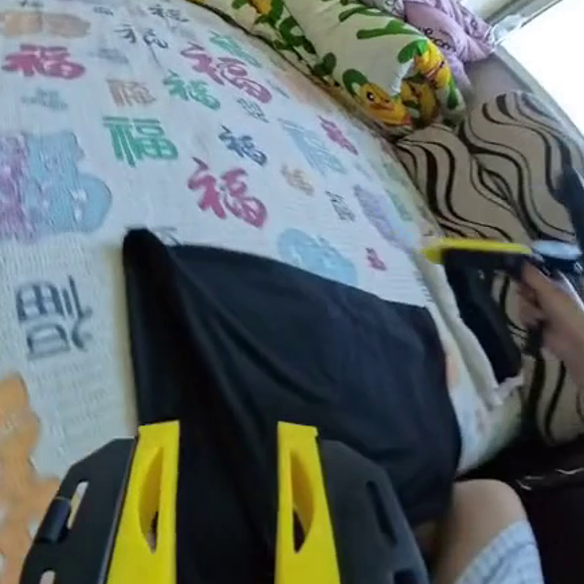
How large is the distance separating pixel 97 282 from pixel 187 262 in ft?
0.296

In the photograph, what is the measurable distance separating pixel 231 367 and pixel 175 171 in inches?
11.25

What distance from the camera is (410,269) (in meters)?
0.789

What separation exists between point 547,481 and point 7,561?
93.8 centimetres

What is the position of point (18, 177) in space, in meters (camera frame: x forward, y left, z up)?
(0.330, 0.271, 0.141)

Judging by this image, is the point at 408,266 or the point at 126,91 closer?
the point at 126,91

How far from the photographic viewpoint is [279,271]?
44.8 centimetres

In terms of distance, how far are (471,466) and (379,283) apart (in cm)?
42.0

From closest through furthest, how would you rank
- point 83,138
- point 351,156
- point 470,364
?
point 83,138 < point 470,364 < point 351,156

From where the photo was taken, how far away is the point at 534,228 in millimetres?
1047

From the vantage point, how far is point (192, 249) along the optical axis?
1.262 feet

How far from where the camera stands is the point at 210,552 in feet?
0.803

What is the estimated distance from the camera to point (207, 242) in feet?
1.438

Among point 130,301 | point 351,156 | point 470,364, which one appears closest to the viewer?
point 130,301

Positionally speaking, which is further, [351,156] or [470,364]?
[351,156]

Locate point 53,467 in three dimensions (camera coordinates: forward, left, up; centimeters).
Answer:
(21.2, 17.2, -11.7)

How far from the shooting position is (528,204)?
1061 millimetres

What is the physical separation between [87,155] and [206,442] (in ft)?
1.177

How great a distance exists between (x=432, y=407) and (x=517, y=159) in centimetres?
96.6

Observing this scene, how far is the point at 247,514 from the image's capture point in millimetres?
280

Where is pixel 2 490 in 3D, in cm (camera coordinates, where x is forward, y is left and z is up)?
(18.1, 20.0, -12.4)

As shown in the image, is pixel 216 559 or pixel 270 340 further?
pixel 270 340

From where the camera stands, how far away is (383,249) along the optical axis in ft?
2.438
